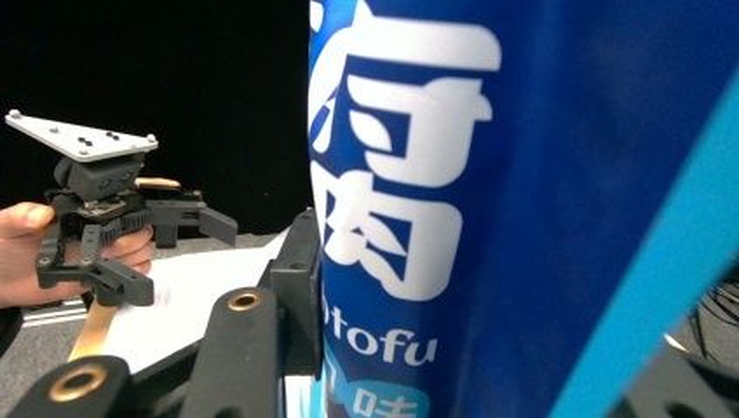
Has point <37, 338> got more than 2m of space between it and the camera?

no

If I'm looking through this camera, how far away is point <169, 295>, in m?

0.382m

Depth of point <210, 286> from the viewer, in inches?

15.6in

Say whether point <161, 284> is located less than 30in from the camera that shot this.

yes

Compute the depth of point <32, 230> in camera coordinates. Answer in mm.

277mm

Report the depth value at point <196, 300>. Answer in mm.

379mm

